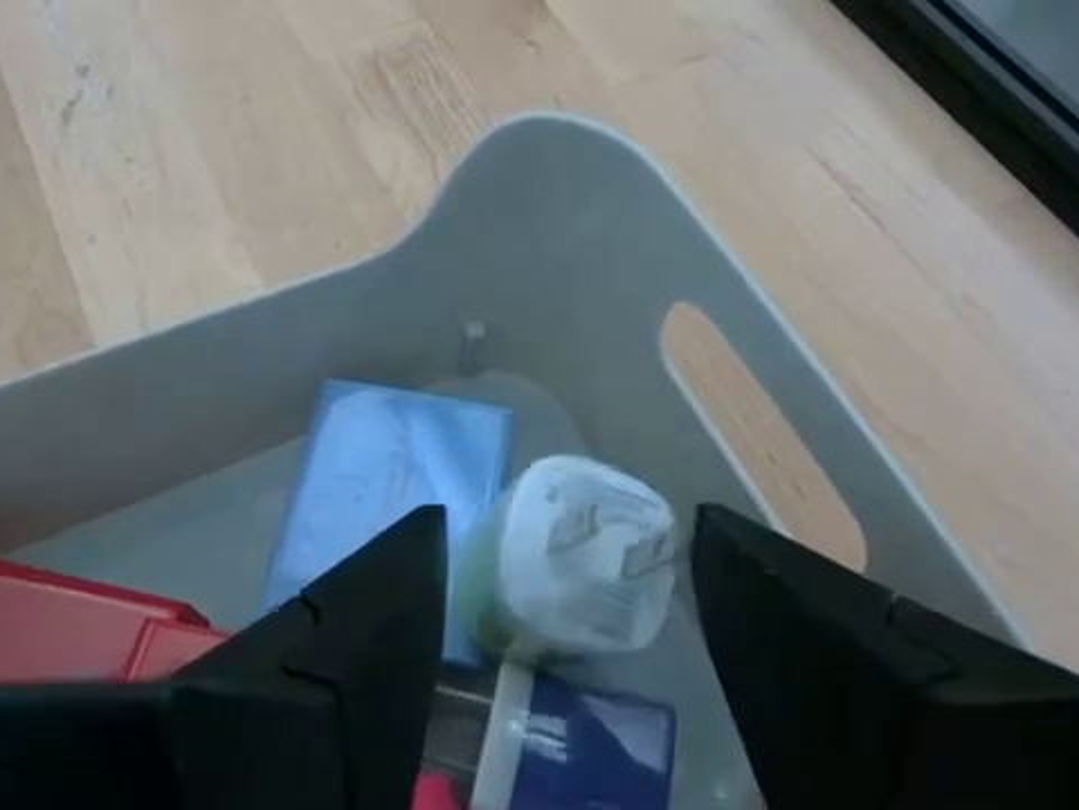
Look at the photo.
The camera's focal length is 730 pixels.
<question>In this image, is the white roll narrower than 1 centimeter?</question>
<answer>Nope.</answer>
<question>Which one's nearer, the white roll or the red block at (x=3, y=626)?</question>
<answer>The white roll.</answer>
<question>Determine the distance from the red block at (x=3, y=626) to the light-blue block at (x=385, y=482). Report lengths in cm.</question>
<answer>7.5 centimeters.</answer>
